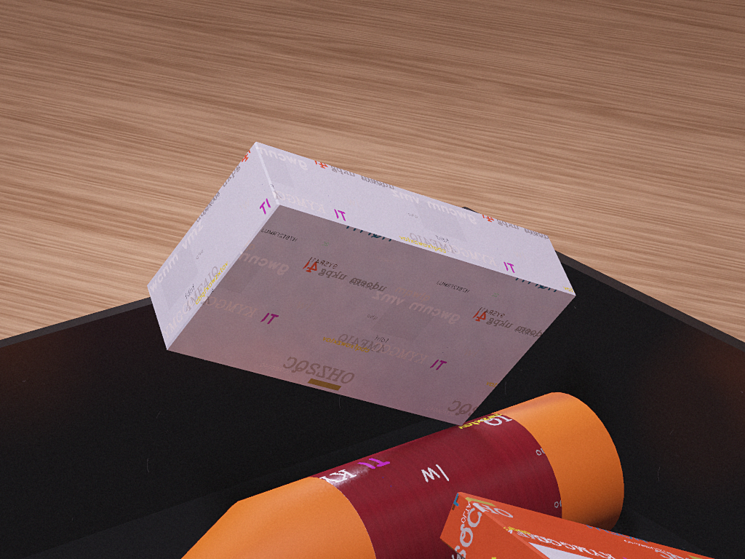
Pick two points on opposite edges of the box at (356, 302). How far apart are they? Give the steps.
Real span ~ 10.3 cm
Opposite edges: (328, 391), (394, 186)
Span in the image = sqrt((394 - 328)**2 + (391 - 186)**2) = 215 px
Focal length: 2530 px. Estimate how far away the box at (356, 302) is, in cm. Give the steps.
Distance from the camera = focal length * real span / span in the image = 2530 * 10.3 / 215 = 121.2 cm
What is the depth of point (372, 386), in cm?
118.8
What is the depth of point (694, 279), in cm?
158.1
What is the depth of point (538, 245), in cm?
119.6
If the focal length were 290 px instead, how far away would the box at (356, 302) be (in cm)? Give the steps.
Distance from the camera = focal length * real span / span in the image = 290 * 10.3 / 215 = 13.9 cm
